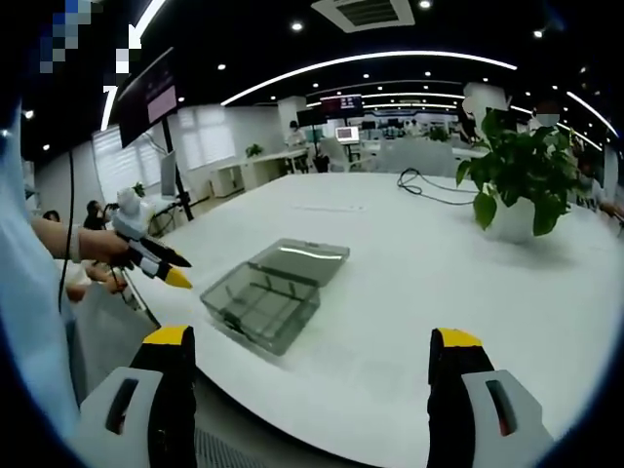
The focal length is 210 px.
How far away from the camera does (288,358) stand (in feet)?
0.77

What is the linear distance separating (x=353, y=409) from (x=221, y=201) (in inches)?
186.97

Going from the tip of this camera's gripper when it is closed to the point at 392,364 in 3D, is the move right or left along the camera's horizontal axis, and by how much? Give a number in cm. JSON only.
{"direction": "right", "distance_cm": 9.2}

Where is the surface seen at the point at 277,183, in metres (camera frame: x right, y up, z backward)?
(-0.215, 0.334, -1.214)

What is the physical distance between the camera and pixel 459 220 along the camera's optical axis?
483 mm

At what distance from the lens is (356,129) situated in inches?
103.26

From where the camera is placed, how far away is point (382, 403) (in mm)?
160

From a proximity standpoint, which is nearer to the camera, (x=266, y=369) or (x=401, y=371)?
(x=401, y=371)

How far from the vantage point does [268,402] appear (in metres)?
0.18

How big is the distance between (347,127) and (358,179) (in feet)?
6.96

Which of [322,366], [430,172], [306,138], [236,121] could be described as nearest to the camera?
[322,366]

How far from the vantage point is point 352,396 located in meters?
0.18

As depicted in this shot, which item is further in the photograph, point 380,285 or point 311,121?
point 311,121

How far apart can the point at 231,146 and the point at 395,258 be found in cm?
578.3

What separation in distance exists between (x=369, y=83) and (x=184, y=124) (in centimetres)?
478.6

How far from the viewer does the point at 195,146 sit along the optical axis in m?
4.20

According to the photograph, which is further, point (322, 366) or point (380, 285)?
point (380, 285)

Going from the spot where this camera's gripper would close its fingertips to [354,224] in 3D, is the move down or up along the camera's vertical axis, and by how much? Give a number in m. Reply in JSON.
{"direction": "up", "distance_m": 0.100}

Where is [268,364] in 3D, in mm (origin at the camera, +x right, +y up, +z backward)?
(-57, -163, -228)

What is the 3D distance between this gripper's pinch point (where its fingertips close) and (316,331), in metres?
0.16

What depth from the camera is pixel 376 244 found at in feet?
1.48

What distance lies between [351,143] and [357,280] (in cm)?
277.0

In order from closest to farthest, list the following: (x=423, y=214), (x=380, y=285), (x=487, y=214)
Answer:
(x=380, y=285), (x=487, y=214), (x=423, y=214)

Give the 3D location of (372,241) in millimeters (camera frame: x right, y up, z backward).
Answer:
(139, -6, -463)

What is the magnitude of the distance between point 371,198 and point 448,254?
0.41 metres

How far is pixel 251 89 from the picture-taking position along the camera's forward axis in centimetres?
407.4

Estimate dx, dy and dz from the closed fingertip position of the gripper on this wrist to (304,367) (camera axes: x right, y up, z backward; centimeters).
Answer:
(-1.4, -9.8, -9.5)
